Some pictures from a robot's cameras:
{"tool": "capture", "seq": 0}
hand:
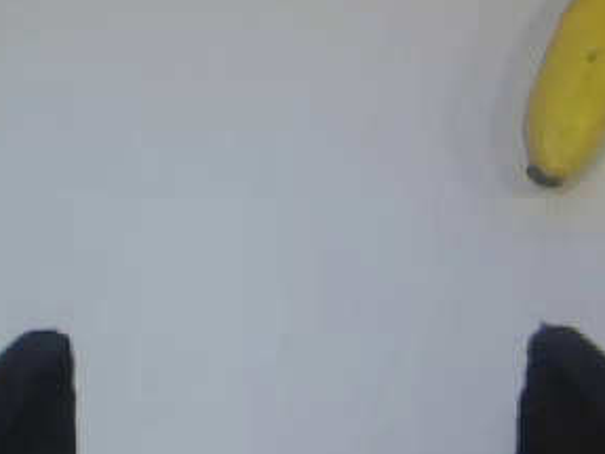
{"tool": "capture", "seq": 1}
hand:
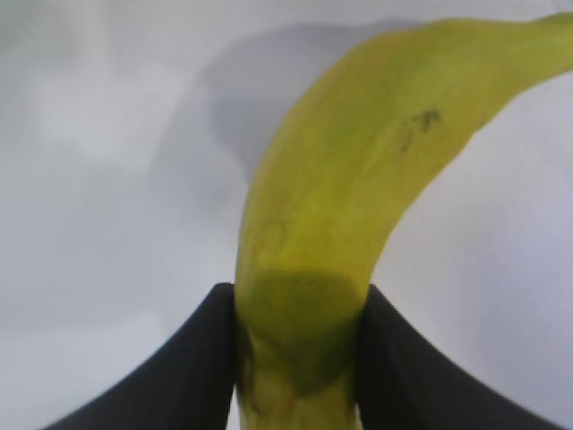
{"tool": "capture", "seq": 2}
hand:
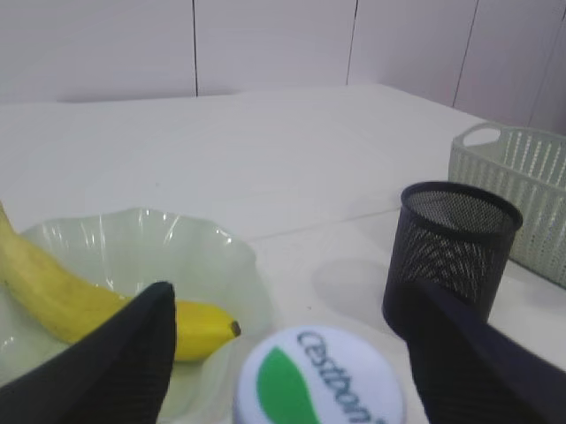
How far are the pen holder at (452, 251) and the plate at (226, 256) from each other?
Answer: I'd say 16.8 centimeters.
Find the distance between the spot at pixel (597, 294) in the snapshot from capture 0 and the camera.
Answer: 38.4 centimeters or so.
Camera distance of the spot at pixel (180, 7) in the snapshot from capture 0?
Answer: About 47.6 centimeters.
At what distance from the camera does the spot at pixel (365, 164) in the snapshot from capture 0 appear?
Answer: The spot at pixel (365, 164) in the snapshot from capture 0 sits about 42.4 centimeters away.
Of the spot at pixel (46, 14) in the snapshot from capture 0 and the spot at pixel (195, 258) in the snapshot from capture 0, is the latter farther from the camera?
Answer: No.
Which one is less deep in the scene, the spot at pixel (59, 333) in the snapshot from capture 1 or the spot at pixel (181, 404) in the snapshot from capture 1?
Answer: Should be the spot at pixel (181, 404) in the snapshot from capture 1.
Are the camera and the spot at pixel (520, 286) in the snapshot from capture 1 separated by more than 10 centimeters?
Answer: Yes.
